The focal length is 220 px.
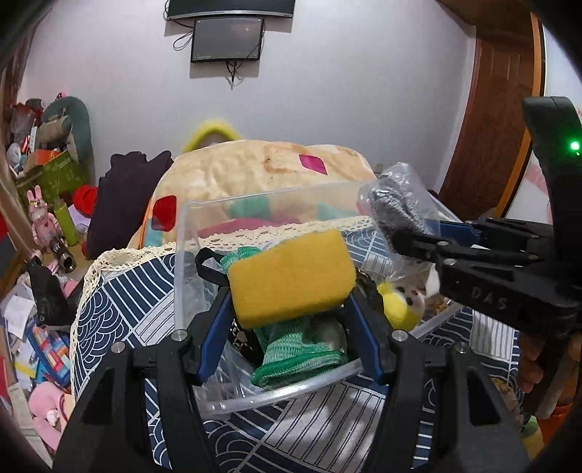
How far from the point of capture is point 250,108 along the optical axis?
3.971ft

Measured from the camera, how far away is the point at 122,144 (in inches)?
41.97

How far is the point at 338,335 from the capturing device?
0.124 m

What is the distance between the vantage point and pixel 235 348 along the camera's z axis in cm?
15.7

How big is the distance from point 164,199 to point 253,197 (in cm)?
41.1

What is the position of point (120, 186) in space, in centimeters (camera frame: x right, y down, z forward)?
(-47.5, -13.7, 47.9)

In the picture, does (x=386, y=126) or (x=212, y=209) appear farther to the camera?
(x=386, y=126)

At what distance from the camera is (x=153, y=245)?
0.427 m

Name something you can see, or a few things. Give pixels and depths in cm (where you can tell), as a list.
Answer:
- beige blanket [273,171]: 59.1 cm
- blue-and-white patterned cloth [120,291]: 18.0 cm
- yellow sponge [291,277]: 10.3 cm
- yellow-haired doll [398,302]: 15.1 cm
- clear plastic bin [255,198]
- wooden door [495,120]

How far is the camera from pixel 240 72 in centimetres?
104.2

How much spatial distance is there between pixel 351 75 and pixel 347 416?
1.650 m

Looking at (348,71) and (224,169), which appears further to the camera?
(348,71)

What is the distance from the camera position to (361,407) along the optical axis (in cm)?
12.3

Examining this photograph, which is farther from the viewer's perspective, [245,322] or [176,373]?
[245,322]

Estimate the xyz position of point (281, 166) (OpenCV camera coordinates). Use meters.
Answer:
(-0.027, -0.195, 0.615)

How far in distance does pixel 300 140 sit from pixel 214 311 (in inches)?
59.52

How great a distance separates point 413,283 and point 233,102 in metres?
1.383

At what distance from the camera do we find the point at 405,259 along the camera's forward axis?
0.520 ft
